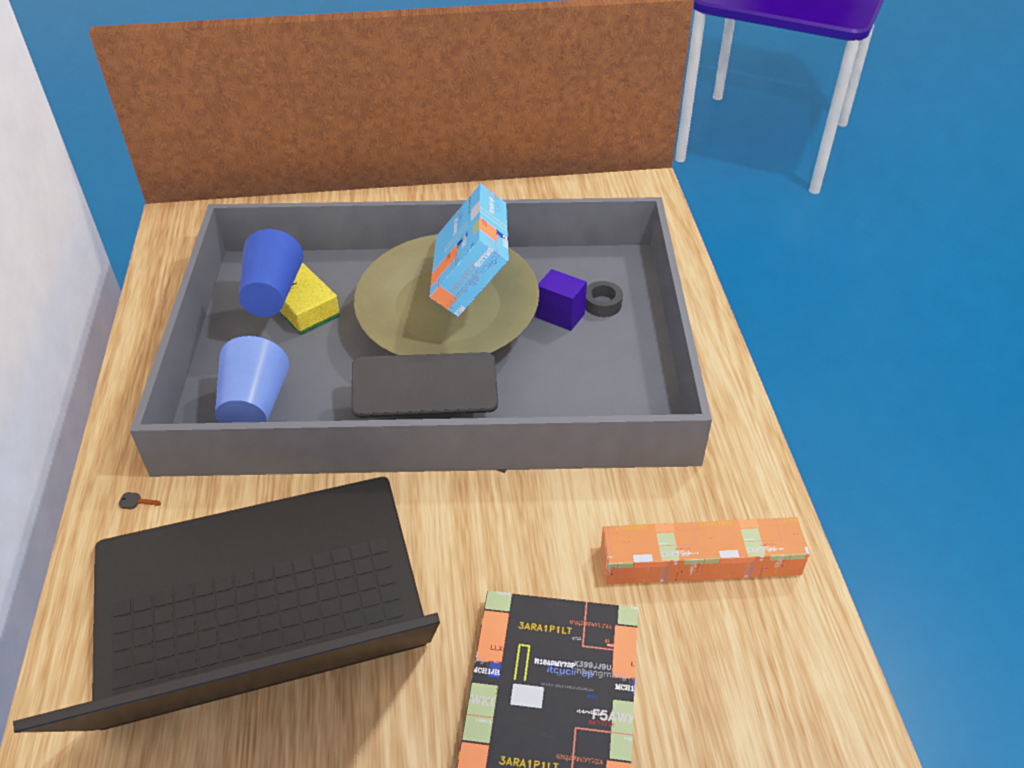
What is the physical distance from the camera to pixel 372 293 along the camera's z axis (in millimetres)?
1175

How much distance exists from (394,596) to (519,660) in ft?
0.455

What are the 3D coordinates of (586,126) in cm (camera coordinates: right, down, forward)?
(11.1, -38.4, 142.6)

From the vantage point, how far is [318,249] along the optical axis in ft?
4.293

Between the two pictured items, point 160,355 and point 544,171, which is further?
point 544,171

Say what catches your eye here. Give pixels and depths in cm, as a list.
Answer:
- box [469, 250]: 104.0 cm
- block [561, 299]: 116.4 cm

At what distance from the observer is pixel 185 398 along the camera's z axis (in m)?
1.114

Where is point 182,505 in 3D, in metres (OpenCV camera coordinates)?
(-0.348, 0.128, 1.009)

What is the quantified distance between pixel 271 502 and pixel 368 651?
26.0cm

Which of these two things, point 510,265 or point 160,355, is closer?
point 160,355

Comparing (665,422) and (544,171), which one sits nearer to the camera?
(665,422)

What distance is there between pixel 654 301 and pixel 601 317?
77mm

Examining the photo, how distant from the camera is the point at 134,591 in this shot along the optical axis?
92.2 cm

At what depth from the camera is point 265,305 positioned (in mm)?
1124

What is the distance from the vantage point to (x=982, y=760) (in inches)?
59.27

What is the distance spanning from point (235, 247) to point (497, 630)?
0.693 meters

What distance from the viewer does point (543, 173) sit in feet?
4.844

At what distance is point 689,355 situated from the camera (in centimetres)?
105.8
